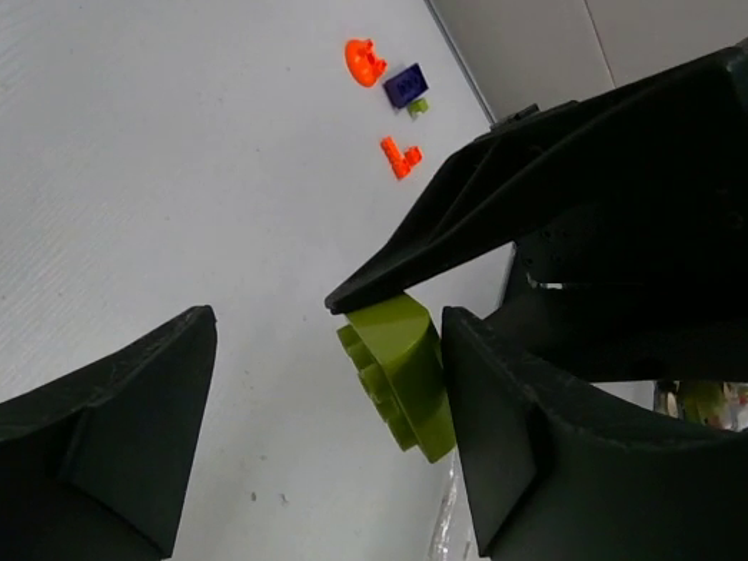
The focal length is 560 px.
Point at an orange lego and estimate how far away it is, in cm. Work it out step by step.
Location: (365, 66)
Edge pixels: (350, 40), (376, 81)
Apparent size = sqrt((376 - 350)**2 + (81 - 40)**2) = 49 px
True size ~ 4.6 cm
Distance = focal length * true size / apparent size = 560 * 4.6 / 49 = 52.6 cm
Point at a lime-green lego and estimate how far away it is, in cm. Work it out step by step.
Location: (391, 341)
Edge pixels: (374, 305), (447, 451)
Apparent size = sqrt((447 - 374)**2 + (451 - 305)**2) = 163 px
True size ~ 4.4 cm
Distance = focal length * true size / apparent size = 560 * 4.4 / 163 = 15.1 cm
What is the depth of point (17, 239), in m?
0.279
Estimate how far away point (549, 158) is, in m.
0.143
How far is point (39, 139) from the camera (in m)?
0.294
